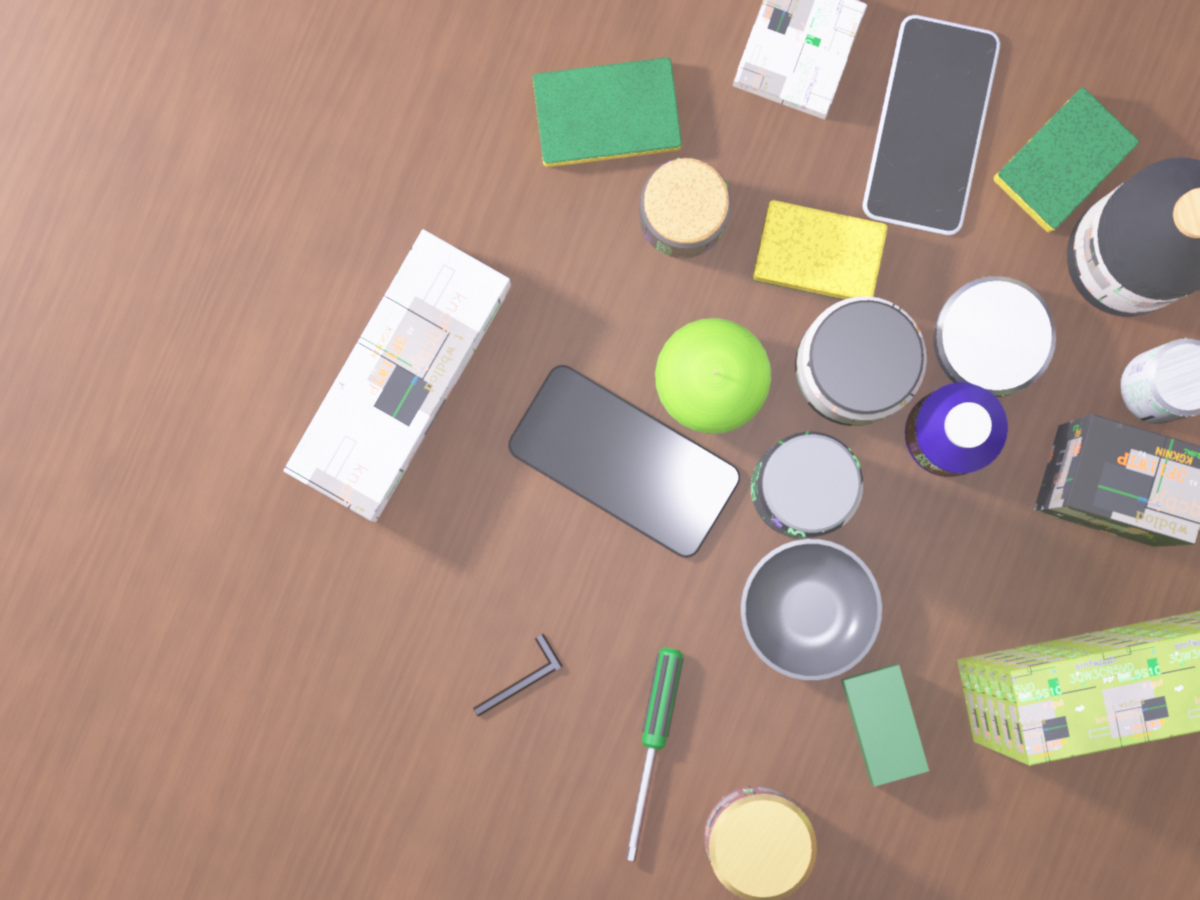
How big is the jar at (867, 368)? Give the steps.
Physical size ≈ 8.4 cm
Opposite edges: (817, 318), (904, 405)
Size in pixels = √((904 - 817)² + (405 - 318)²) = 123 px
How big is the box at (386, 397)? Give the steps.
Physical size ≈ 19.4 cm
Opposite edges: (329, 496), (468, 256)
Size in pixels = √((468 - 329)² + (496 - 256)²) = 277 px
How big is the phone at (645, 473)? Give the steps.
Physical size ≈ 15.7 cm
Opposite edges: (530, 405), (718, 517)
Size in pixels = √((718 - 530)² + (517 - 405)²) = 219 px
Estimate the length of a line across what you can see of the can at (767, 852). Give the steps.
Physical size ≈ 8.2 cm
Opposite edges: (718, 803), (800, 885)
Size in pixels = √((800 - 718)² + (885 - 803)²) = 116 px
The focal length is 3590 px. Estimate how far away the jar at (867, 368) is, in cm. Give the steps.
Depth = focal length · physical size / size in pixels = 3590 · 8.4 / 123 = 245.2 cm
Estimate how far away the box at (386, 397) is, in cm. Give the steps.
Depth = focal length · physical size / size in pixels = 3590 · 19.4 / 277 = 251.4 cm
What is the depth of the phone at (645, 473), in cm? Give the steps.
Depth = focal length · physical size / size in pixels = 3590 · 15.7 / 219 = 257.4 cm
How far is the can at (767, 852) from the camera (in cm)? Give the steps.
Depth = focal length · physical size / size in pixels = 3590 · 8.2 / 116 = 253.8 cm
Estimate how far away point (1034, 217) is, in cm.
257.4
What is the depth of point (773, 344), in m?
2.580
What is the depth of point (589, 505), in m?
2.575
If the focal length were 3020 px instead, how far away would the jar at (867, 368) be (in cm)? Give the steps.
Depth = focal length · physical size / size in pixels = 3020 · 8.4 / 123 = 206.2 cm
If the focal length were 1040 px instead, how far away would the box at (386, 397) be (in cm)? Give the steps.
Depth = focal length · physical size / size in pixels = 1040 · 19.4 / 277 = 72.8 cm
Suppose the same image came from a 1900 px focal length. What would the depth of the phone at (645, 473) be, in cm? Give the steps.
Depth = focal length · physical size / size in pixels = 1900 · 15.7 / 219 = 136.2 cm
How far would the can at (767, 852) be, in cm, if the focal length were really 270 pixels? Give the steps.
Depth = focal length · physical size / size in pixels = 270 · 8.2 / 116 = 19.1 cm
